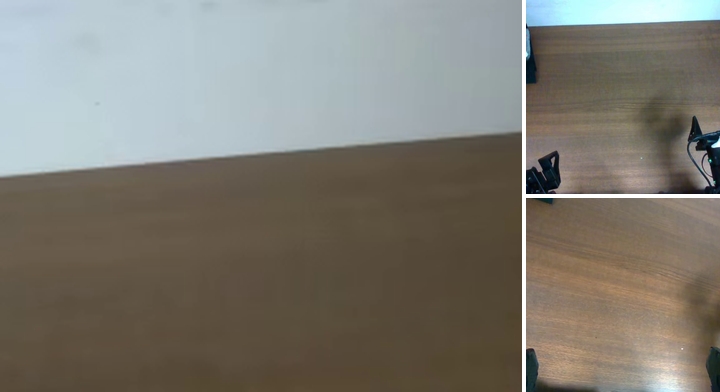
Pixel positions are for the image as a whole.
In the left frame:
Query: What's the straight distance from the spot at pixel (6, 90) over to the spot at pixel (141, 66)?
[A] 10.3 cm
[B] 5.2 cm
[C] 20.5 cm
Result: [A] 10.3 cm
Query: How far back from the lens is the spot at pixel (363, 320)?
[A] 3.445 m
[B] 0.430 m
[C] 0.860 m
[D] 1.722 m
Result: [B] 0.430 m
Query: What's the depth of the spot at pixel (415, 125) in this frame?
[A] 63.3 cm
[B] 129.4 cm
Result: [A] 63.3 cm
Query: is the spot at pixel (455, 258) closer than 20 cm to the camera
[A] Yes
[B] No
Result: [B] No
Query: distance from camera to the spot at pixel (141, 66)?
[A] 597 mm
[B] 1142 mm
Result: [A] 597 mm
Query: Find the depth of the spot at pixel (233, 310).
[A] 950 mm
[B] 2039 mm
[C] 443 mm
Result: [C] 443 mm
